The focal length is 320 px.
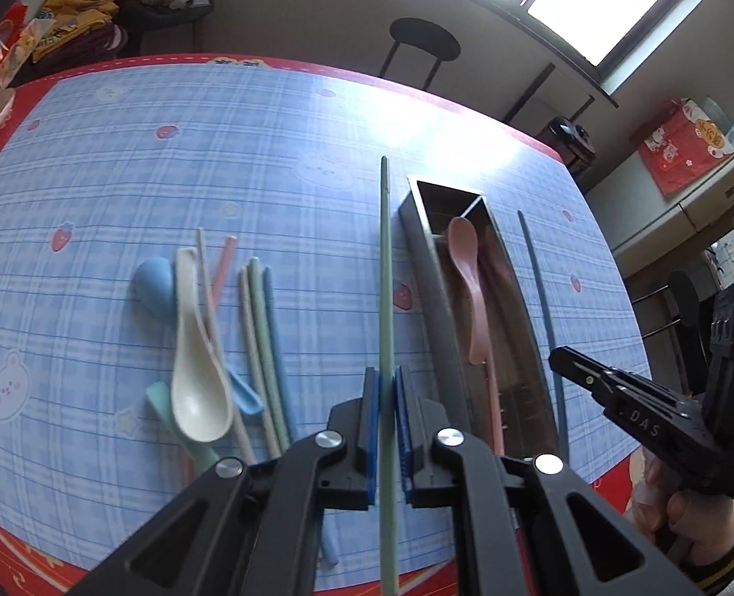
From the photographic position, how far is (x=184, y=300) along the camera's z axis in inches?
7.34

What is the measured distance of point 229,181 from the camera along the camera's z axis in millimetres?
267

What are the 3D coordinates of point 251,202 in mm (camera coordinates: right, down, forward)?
(-105, -86, 265)

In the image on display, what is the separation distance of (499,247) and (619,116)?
1828 mm

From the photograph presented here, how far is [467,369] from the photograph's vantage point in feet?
0.879

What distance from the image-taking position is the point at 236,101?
1.044ft

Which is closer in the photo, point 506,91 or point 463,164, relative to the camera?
point 463,164

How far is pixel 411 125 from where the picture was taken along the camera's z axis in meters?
0.413

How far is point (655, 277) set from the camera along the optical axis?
5.002 feet

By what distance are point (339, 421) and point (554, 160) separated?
0.743 meters

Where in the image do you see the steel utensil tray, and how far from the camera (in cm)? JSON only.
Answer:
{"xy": [438, 289], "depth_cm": 24.8}

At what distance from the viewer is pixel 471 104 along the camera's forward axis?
4.023 feet

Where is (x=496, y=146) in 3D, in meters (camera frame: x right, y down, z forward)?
(0.226, -0.271, 0.485)

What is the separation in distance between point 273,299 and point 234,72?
0.367 m

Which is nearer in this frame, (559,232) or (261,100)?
(261,100)

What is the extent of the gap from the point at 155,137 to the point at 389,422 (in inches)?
14.17

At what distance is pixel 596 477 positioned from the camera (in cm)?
26.5

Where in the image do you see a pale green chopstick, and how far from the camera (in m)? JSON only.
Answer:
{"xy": [385, 278], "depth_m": 0.151}

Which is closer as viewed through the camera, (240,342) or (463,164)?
(240,342)
